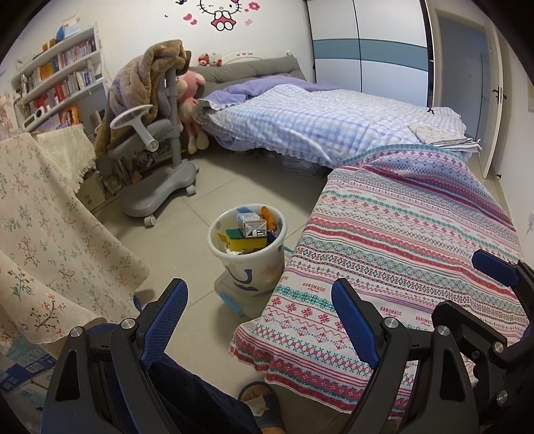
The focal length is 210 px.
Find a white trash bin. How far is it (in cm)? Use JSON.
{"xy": [245, 286], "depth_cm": 50.8}
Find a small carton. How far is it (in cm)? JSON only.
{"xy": [253, 226], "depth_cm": 43.5}
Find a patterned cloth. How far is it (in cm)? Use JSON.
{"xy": [399, 220], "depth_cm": 40.6}
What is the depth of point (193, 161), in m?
1.59
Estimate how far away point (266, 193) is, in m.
1.11
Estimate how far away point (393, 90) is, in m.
1.61
